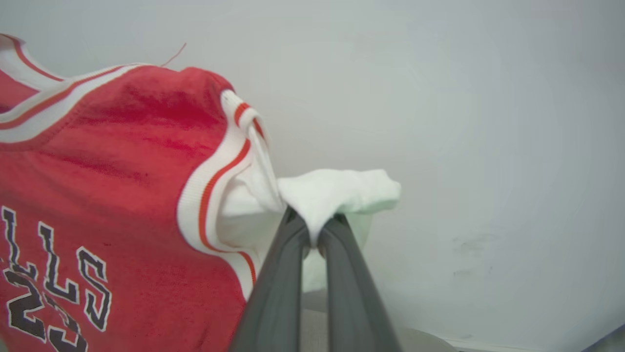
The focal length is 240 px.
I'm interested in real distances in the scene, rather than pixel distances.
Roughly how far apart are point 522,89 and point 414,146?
0.17 m

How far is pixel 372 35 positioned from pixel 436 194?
0.29 metres

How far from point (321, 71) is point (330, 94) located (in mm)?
35

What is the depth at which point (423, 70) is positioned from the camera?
1.109 feet

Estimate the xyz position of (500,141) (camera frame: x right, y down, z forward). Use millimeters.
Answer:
(308, -52, 377)

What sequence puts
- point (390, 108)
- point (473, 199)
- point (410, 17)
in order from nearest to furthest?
point (410, 17), point (390, 108), point (473, 199)

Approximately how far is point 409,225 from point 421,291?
193 millimetres

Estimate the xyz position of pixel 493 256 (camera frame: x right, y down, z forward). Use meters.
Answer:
(0.389, 0.178, 0.494)

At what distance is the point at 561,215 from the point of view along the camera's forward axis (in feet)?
1.43

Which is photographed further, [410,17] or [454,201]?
[454,201]

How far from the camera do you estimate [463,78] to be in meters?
0.34

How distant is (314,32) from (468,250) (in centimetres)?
50.8

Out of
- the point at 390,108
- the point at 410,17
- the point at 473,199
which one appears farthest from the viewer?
the point at 473,199

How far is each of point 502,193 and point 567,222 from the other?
0.17 meters

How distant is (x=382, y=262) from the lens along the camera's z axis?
522mm

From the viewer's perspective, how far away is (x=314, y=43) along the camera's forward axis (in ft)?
1.08

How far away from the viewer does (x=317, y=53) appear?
337mm

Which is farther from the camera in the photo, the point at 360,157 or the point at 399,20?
the point at 360,157

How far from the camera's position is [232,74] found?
14.03 inches

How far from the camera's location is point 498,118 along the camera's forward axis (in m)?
0.36

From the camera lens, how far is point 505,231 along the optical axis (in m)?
0.46

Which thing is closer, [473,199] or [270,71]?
[270,71]

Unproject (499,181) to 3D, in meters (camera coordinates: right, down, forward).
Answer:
(0.332, 0.013, 0.410)
